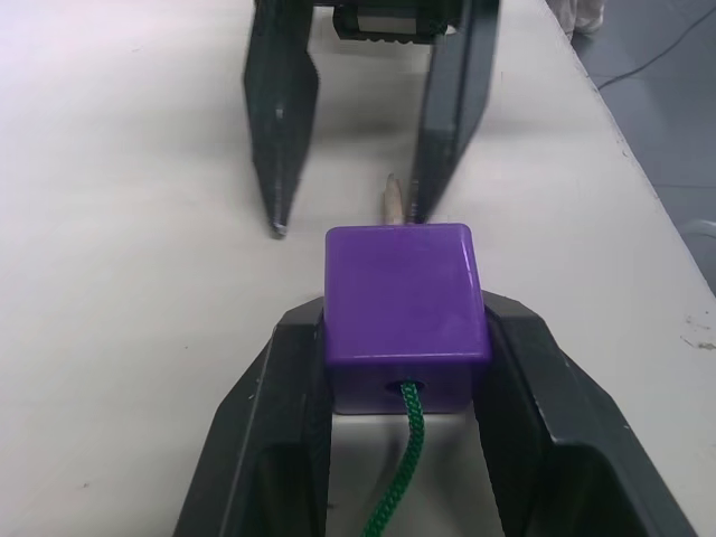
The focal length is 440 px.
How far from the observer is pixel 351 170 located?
129mm

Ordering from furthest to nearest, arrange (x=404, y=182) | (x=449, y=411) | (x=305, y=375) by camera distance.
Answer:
1. (x=404, y=182)
2. (x=449, y=411)
3. (x=305, y=375)

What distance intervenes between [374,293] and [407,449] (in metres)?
0.028

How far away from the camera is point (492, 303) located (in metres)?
0.082

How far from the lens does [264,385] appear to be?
2.54 inches

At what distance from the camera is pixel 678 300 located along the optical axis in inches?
4.15

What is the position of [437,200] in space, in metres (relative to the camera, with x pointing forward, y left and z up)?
(0.108, -0.020, 0.016)

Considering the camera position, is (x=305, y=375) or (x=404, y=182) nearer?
(x=305, y=375)

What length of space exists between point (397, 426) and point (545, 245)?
0.060m

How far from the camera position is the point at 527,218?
119mm

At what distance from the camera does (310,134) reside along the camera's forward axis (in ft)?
0.417

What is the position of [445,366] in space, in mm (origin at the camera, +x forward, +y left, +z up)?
(75, -15, -17)

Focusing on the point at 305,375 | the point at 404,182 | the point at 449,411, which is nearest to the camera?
the point at 305,375

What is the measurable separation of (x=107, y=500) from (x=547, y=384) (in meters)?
0.085

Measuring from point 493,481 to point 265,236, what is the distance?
7.8 cm

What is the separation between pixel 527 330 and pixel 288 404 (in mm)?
41

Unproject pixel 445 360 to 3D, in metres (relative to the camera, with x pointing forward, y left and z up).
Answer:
(0.074, -0.015, -0.016)

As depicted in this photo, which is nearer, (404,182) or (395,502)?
(395,502)

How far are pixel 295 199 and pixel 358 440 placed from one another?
6.6 cm

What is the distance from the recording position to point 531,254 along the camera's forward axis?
0.369 ft

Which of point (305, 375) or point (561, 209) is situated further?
point (561, 209)

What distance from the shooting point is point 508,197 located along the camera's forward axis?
12.3 cm

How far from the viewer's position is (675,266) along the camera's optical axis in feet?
0.364
